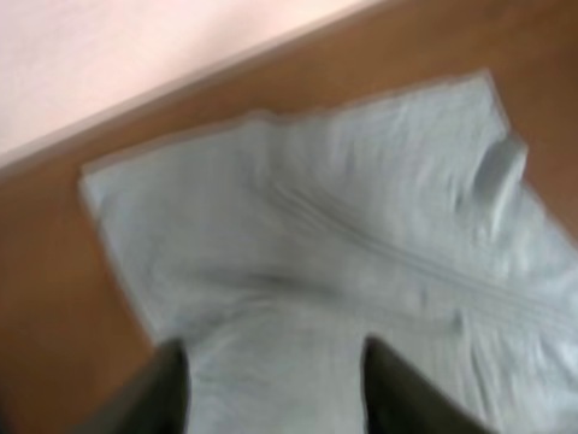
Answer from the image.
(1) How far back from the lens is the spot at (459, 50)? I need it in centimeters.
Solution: 46.3
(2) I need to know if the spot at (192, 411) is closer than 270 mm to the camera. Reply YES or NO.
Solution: NO
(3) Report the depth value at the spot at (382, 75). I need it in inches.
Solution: 17.6
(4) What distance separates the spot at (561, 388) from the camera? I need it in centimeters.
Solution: 38.4
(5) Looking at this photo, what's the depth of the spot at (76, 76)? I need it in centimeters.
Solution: 34.2
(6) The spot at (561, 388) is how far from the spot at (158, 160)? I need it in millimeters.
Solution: 463
